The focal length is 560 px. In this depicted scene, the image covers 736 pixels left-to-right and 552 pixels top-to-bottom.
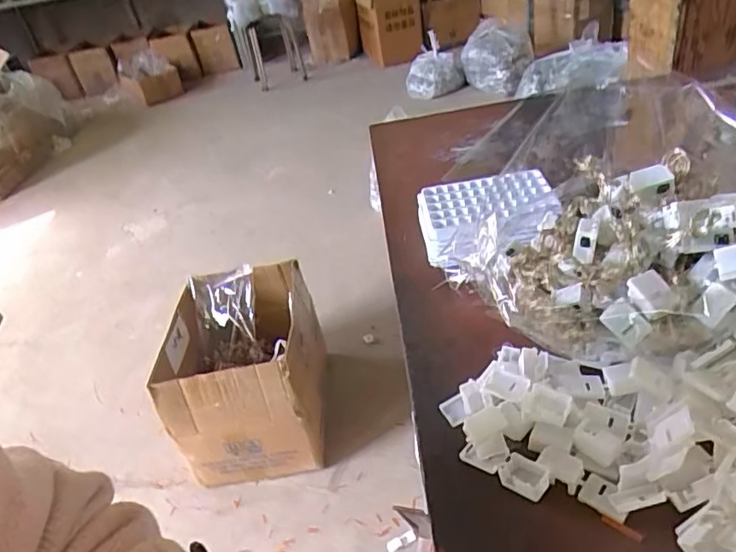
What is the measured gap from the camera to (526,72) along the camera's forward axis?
6.769 ft

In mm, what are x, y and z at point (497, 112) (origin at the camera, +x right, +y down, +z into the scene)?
(192, -242, 820)

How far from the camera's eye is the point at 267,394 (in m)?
1.084

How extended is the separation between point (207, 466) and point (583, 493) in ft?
3.279

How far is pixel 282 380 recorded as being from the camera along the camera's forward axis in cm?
107.3

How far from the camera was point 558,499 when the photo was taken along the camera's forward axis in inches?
12.78

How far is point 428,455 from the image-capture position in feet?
1.202

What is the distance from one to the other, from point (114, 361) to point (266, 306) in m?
0.575

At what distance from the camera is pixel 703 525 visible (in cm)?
28.1

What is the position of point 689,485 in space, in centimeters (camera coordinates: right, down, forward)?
(17.2, 11.3, 29.4)

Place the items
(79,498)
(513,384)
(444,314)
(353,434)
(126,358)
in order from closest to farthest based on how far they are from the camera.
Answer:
(79,498), (513,384), (444,314), (353,434), (126,358)

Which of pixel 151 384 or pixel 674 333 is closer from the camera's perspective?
pixel 674 333

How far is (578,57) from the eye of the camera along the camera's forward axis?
1.923 metres

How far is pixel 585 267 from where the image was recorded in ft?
1.210

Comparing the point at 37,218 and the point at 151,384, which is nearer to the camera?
the point at 151,384

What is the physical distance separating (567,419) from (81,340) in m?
1.785

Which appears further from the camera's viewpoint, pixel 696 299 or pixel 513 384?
pixel 513 384

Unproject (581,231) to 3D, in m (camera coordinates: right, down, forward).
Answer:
(0.140, -0.029, 0.361)

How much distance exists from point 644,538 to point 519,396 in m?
0.102

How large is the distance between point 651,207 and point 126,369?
5.167 ft

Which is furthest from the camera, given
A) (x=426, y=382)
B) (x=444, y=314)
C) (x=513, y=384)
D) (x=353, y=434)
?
(x=353, y=434)

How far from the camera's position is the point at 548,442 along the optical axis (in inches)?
13.54
